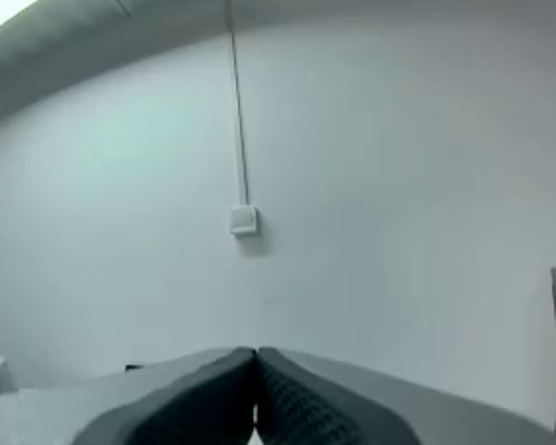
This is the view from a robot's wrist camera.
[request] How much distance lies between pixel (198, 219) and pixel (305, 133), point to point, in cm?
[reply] 48.3 cm.
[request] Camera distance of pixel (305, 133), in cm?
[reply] 100.2 cm.
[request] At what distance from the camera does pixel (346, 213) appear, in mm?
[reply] 936 mm.
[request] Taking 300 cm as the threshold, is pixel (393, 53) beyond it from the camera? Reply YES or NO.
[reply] NO.
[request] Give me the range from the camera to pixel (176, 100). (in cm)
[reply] 110.7 cm.
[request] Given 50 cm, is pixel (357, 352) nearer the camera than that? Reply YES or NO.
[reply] NO.
